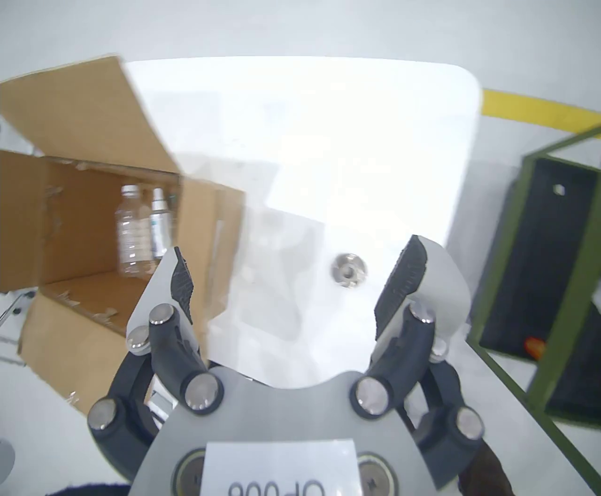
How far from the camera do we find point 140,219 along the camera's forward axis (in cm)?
44.3

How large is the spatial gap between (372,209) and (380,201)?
0.68 inches

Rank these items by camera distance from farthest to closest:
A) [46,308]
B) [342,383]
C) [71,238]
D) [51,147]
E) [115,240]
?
[115,240] → [71,238] → [46,308] → [51,147] → [342,383]

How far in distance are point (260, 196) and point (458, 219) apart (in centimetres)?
82.7

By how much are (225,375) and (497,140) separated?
1.15 meters

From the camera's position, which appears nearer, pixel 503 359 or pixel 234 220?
pixel 234 220

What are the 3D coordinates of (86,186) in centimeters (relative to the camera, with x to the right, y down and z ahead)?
(-39.1, -10.7, 41.9)

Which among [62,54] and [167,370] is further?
[62,54]

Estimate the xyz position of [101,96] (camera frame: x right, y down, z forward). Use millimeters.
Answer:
(-173, -134, 197)

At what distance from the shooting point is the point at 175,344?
7.5cm

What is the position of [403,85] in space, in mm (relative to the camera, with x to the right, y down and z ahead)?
(171, -234, 320)

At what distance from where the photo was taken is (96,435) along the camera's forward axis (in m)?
0.06

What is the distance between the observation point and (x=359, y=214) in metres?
0.36

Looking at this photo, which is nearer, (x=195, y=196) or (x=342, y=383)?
(x=342, y=383)

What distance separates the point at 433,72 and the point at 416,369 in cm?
41.2

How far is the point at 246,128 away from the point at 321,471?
1.458 ft

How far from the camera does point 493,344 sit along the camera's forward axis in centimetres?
73.5

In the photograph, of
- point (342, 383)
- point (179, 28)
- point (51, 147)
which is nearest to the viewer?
point (342, 383)

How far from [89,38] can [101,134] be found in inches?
74.70

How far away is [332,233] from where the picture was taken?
37.6 centimetres

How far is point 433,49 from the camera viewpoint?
31.62 inches

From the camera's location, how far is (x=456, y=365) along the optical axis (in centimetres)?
87.7

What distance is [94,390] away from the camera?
302 mm
